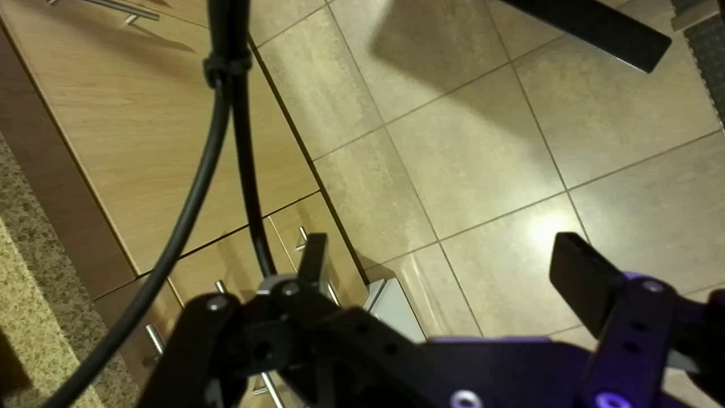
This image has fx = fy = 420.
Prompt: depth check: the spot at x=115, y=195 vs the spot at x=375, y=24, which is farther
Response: spot at x=375, y=24

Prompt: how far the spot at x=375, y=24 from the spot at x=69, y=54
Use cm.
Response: 78.3

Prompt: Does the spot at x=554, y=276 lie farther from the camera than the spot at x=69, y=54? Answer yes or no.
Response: No

